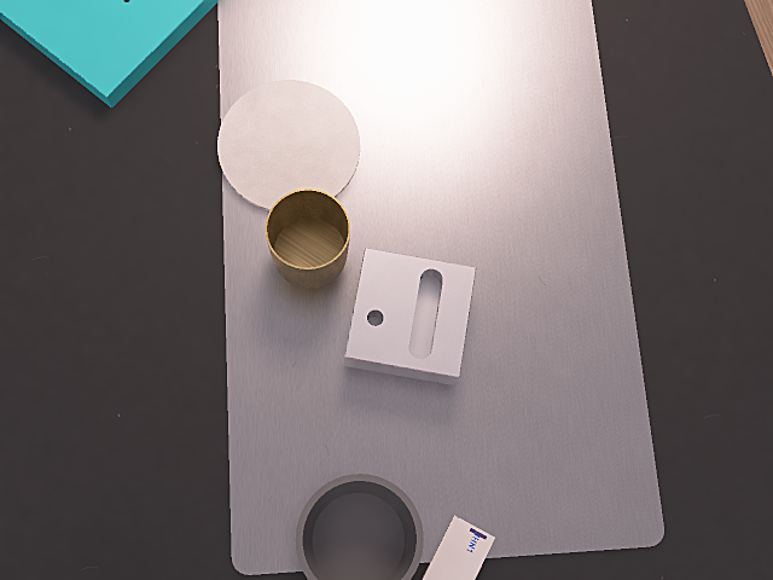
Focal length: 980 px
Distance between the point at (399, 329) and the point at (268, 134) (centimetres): 16
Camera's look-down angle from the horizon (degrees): 74
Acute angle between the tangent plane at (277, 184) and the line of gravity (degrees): 90
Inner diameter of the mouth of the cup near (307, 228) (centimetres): 5
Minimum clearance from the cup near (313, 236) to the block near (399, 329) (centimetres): 1
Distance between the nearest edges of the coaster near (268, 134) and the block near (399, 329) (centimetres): 5
